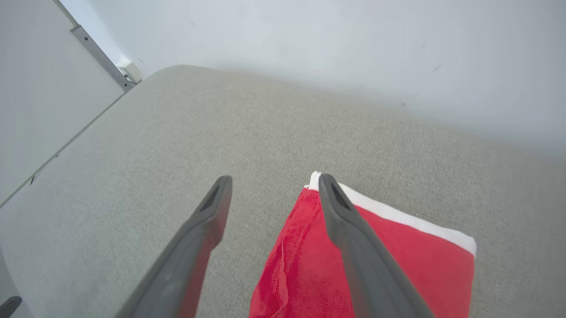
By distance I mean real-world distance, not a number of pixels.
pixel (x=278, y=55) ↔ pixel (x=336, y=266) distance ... 497mm
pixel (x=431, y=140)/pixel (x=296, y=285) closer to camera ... pixel (x=296, y=285)
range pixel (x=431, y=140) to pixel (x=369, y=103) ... 235mm
